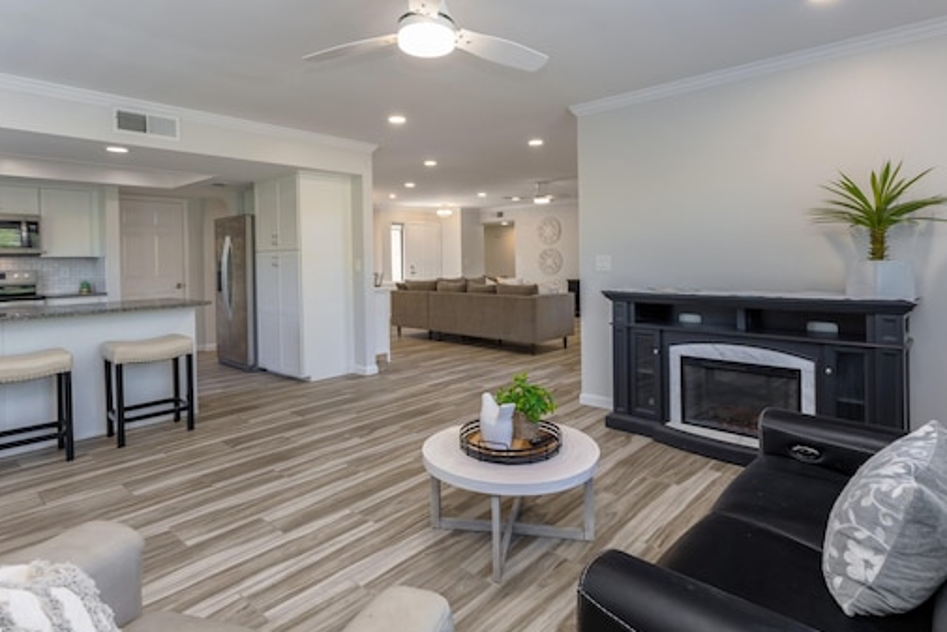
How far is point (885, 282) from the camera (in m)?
2.842
